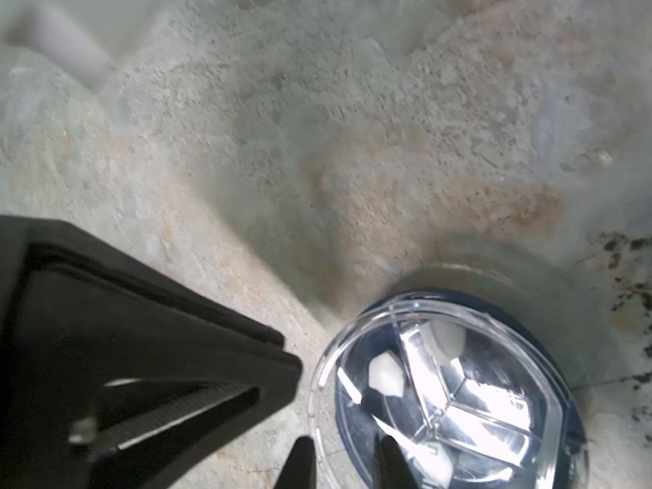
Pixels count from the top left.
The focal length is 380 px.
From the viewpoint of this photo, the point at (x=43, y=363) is 2.6 inches away.
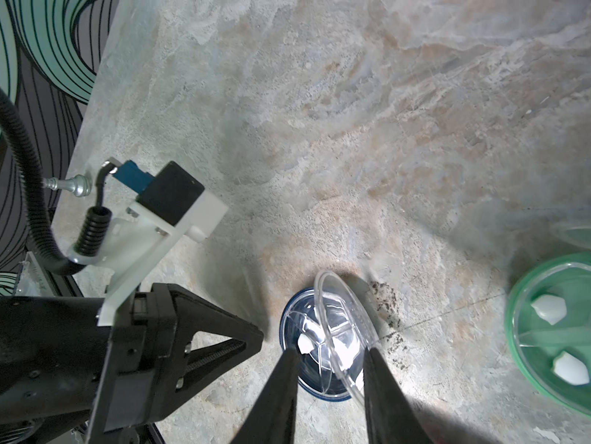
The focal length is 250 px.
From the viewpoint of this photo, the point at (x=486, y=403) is 5.4 inches away.
